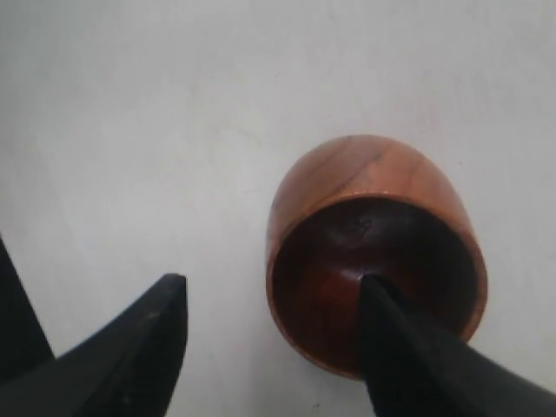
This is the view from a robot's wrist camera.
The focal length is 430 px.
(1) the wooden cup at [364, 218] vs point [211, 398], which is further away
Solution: point [211, 398]
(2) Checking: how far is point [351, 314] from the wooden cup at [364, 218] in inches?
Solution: approximately 1.4 inches
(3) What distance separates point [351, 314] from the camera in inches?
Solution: approximately 6.3 inches
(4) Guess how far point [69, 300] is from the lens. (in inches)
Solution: approximately 9.5 inches
